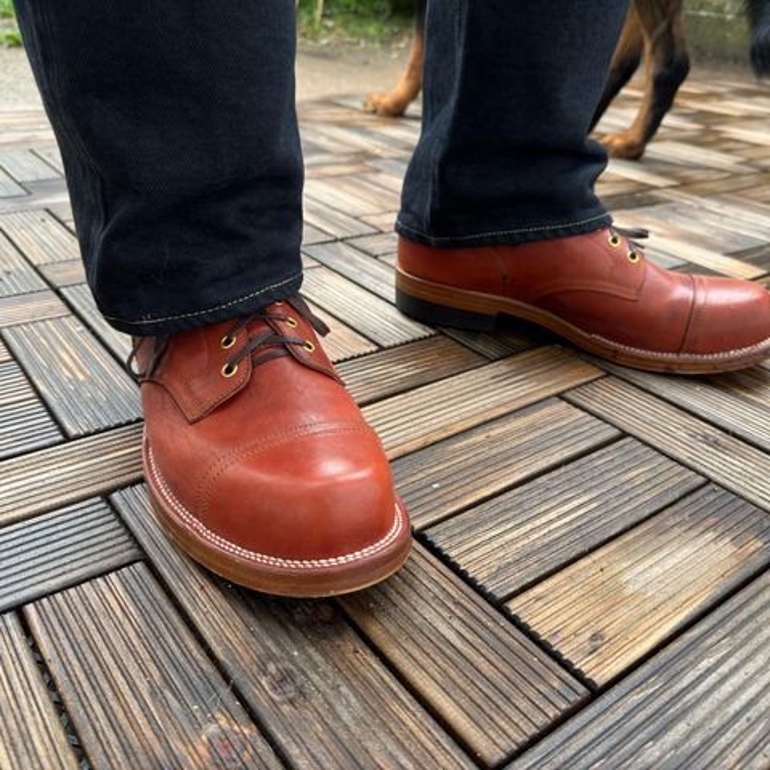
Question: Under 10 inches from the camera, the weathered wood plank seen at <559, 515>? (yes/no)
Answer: No

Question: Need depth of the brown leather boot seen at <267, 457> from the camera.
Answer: 23.8 inches

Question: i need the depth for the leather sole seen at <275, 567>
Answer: 23.0 inches

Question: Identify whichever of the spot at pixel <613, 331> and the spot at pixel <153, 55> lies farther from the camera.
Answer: The spot at pixel <613, 331>

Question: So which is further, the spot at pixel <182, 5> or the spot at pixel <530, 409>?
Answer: The spot at pixel <530, 409>

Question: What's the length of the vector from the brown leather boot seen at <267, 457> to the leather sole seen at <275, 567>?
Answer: 2.3 inches

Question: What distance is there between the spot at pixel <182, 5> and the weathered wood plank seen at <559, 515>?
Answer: 13.3 inches

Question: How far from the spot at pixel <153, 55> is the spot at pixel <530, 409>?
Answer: 13.5 inches

